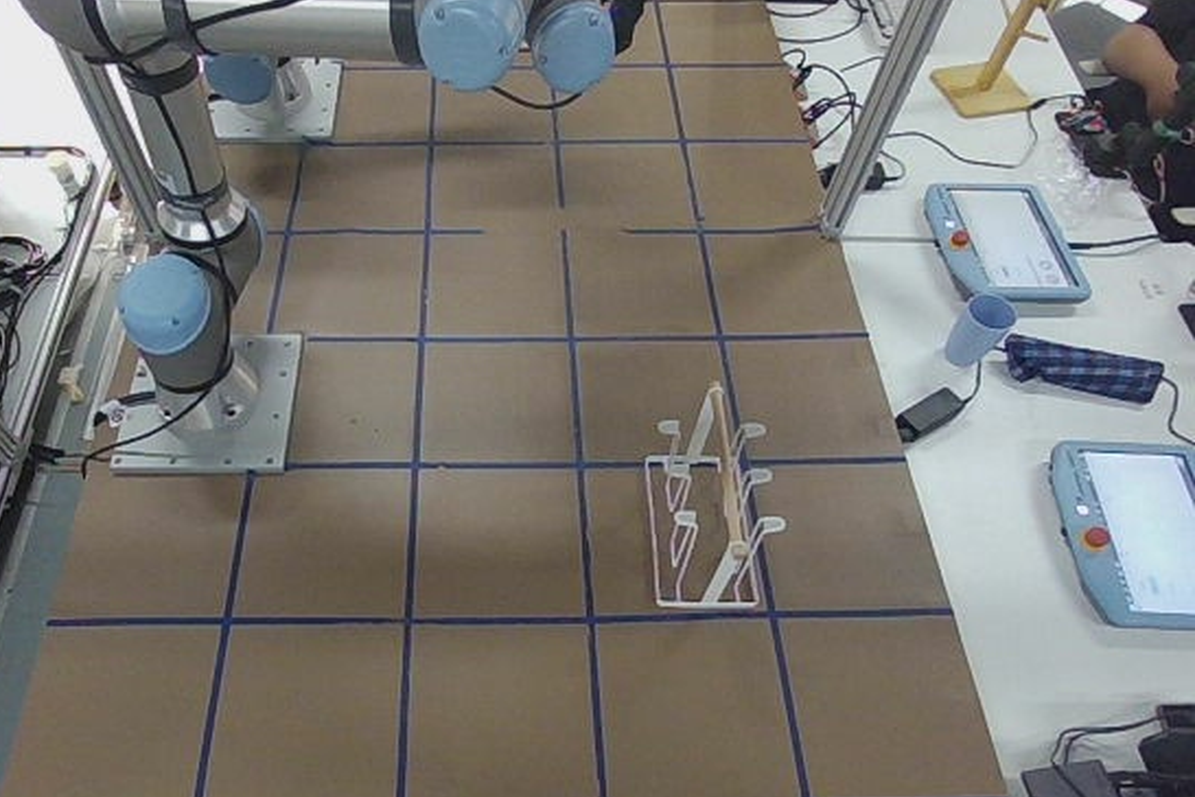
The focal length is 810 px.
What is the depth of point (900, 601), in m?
1.07
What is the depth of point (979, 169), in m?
1.61
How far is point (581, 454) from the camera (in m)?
1.19
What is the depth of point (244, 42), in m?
0.68
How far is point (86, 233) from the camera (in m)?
2.37
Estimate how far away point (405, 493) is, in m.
1.16
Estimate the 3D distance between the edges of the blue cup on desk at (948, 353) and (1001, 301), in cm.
11.3
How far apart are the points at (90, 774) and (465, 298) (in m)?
0.88
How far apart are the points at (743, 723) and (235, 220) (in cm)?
92.0
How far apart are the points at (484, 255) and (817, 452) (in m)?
0.64
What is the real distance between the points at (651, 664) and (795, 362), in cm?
56.1
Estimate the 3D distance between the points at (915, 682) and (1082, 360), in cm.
69.6
